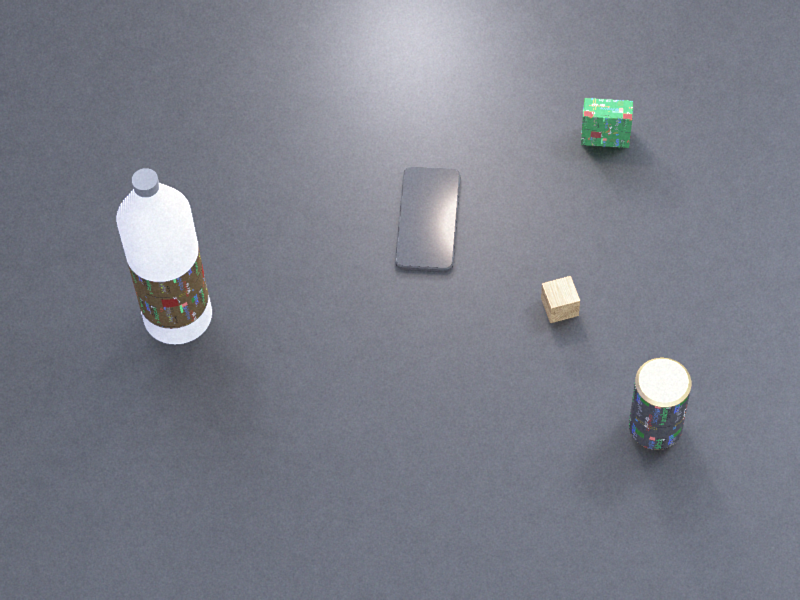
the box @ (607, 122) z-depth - 8.8 feet
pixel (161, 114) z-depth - 9.1 feet
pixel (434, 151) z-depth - 9.0 feet
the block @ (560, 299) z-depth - 8.5 feet
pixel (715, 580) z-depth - 8.0 feet
